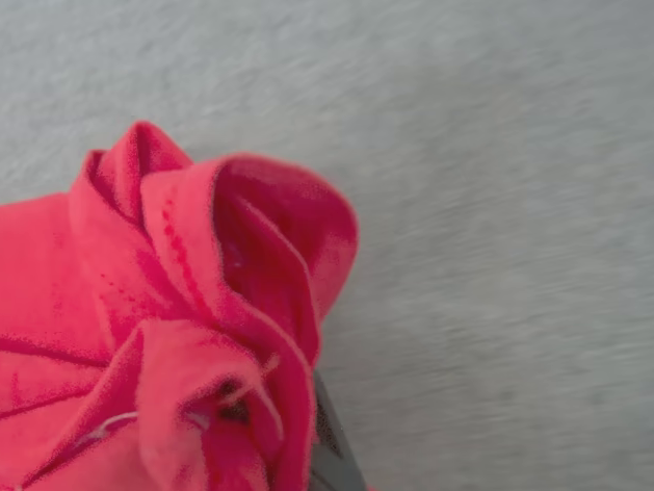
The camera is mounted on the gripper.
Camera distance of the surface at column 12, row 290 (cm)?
Around 14.0cm.
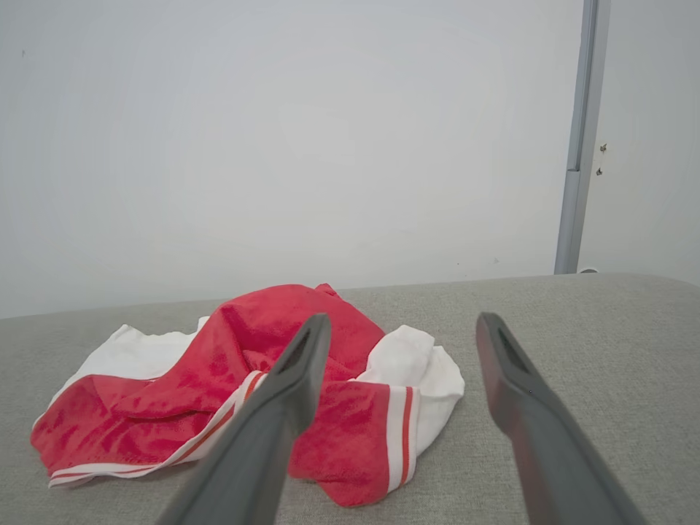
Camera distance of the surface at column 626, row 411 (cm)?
Around 22.2cm.
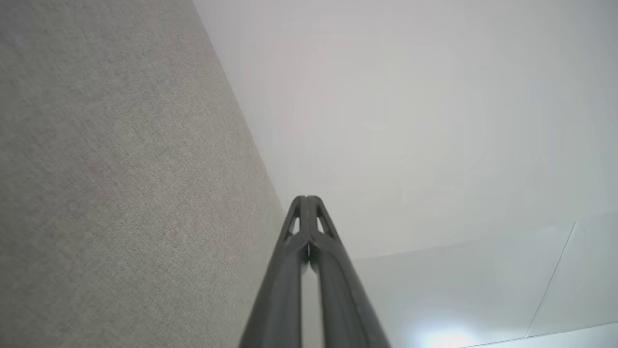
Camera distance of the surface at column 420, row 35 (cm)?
Around 47.0cm.
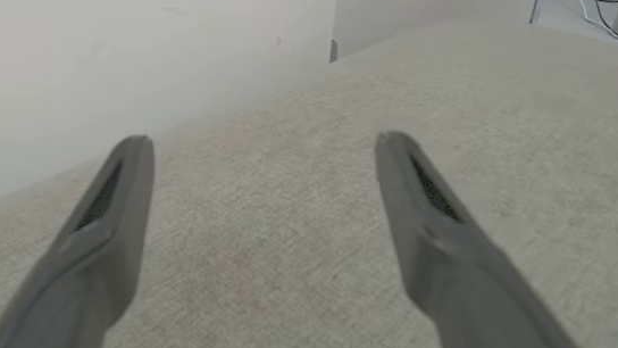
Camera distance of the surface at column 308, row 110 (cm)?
Around 34.0cm.
